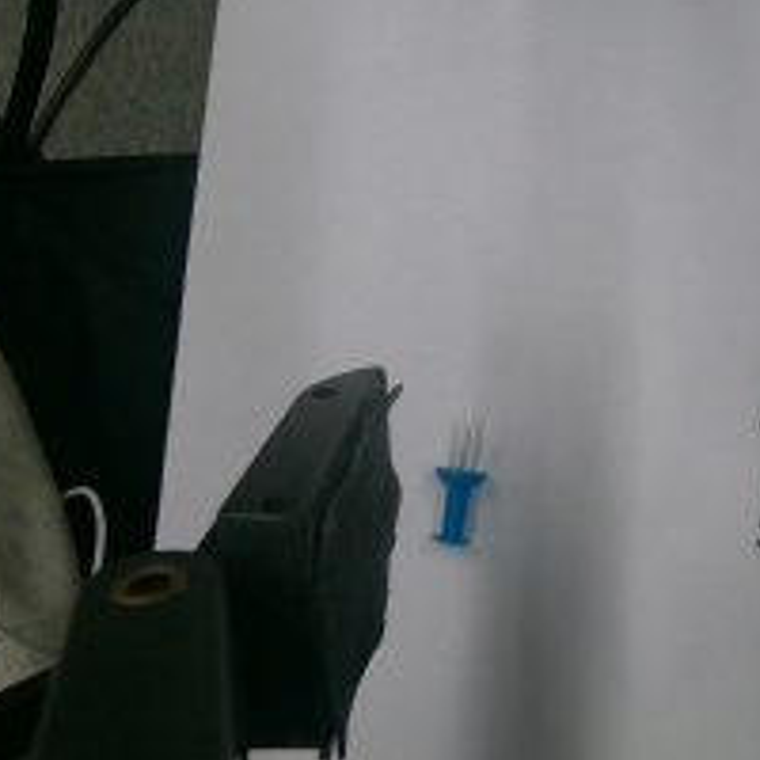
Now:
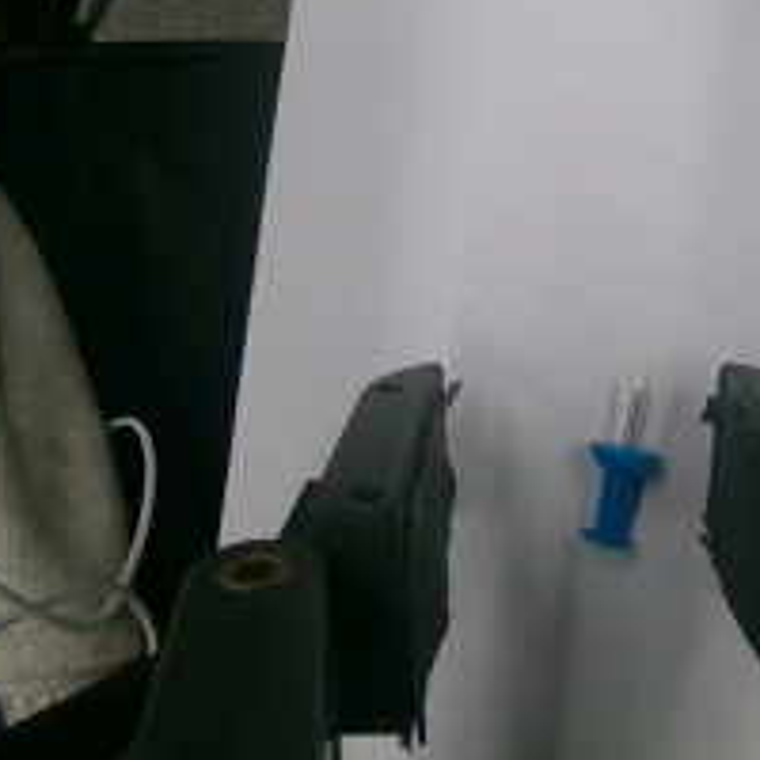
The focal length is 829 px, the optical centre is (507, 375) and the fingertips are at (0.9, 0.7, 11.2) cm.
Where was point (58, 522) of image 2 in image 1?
[20, 577]
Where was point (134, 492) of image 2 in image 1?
[87, 549]
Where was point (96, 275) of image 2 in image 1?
[51, 367]
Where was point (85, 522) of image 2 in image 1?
[44, 576]
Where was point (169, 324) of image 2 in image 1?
[116, 407]
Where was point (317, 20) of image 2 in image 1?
[233, 121]
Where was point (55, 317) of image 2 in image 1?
[14, 404]
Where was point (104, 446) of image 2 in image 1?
[60, 512]
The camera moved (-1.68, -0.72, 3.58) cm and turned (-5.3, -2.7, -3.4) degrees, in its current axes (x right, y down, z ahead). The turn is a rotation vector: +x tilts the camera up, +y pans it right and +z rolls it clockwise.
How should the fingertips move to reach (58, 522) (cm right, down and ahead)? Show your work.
Same point in image 1: (20, 577)
Lens distortion: small
Without the rotation = (20, 577) rotated by (5.3, 2.7, 3.4) degrees = (70, 467)
Shift in y = 467 − 522 = -55 px
Pixels from centre = 467 − 375 = 92 px
Depth = (focal length × move down − pixels from centre × move ahead) / shift = (829 × (-0.72) − 92 × 3.58) / (-55) = (-596.88 − 329.36) / (-55) = -926.24 / (-55) = 16.8 cm
Right of the camera = (x − centre x) × depth / focal length = (58 − 507) × 16.8 / 829 = -9.1 cm
Down from the camera = (y − centre y) × depth / focal length = (522 − 375) × 16.8 / 829 = 3.0 cm
From the fingertips = (right, down, depth) − fingertips = (-9.1, 3.0, 16.8) − (0.9, 0.7, 11.2) = (-10.0, 2.3, 5.6) cm
Would closing now pinch that exact spot? no
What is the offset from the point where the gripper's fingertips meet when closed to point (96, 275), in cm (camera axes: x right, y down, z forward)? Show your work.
Same point in image 1: (51, 367)
Lens distortion: small
Without the rotation = (51, 367) rotated by (5.3, 2.7, 3.4) degrees = (101, 266)
Shift in y = 266 − 275 = -9 px, too small to triangulate
Estimated depth ≈ 21.4 cm
Right of the camera = (x − centre x) × depth / focal length = (96 − 507) × 21.4 / 829 = -10.6 cm
Down from the camera = (y − centre y) × depth / focal length = (275 − 375) × 21.4 / 829 = -2.6 cm
From the fingertips = (right, down, depth) − fingertips = (-10.6, -2.6, 21.4) − (0.9, 0.7, 11.2) = (-11.5, -3.3, 10.2) cm
Would closing now pinch that exact spot? no
